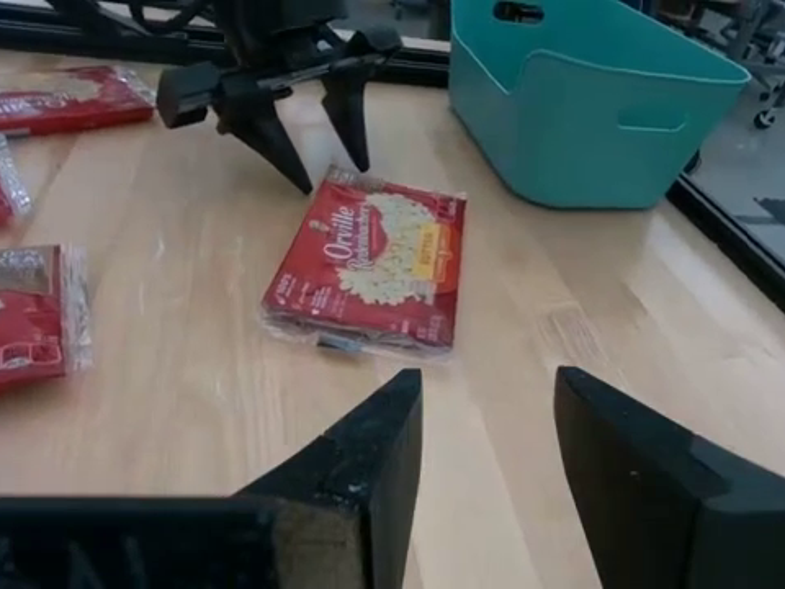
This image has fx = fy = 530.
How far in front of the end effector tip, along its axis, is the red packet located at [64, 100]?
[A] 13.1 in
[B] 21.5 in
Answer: [A] 13.1 in
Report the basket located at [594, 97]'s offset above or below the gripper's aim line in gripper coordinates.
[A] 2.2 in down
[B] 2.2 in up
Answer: [B] 2.2 in up
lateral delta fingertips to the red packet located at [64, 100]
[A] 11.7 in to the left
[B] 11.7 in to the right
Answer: [A] 11.7 in to the left
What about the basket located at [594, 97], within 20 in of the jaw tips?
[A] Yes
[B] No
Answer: [A] Yes
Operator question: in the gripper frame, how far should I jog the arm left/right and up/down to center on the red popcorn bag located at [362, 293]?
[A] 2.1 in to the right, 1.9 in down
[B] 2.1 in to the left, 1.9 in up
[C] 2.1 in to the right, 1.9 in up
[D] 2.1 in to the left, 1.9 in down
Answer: [D] 2.1 in to the left, 1.9 in down
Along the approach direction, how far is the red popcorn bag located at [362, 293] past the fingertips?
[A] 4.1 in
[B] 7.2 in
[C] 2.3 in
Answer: [B] 7.2 in
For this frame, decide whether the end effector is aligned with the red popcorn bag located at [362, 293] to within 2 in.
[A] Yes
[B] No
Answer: [B] No
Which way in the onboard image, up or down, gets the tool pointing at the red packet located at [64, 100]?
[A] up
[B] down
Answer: [A] up
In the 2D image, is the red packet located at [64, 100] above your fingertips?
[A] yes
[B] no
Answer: [A] yes
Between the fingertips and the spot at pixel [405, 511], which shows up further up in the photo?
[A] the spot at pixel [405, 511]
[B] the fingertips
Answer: [B] the fingertips
